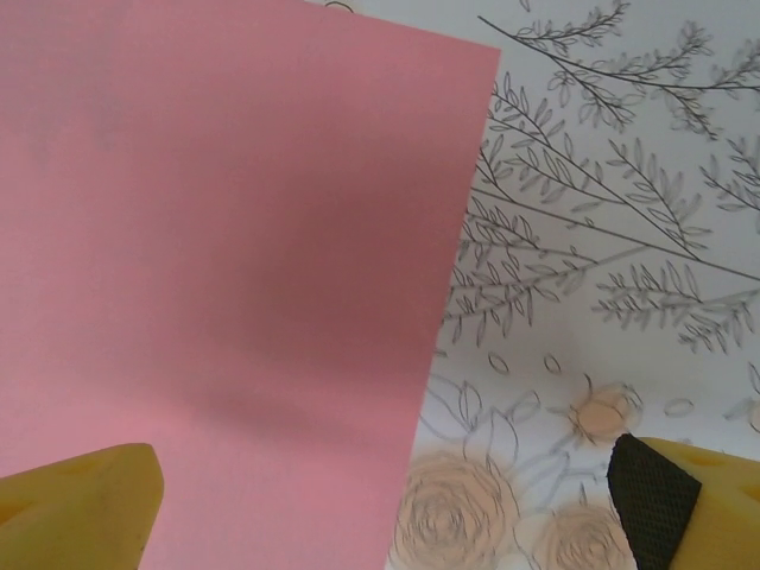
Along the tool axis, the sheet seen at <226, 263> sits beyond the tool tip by 5 cm.
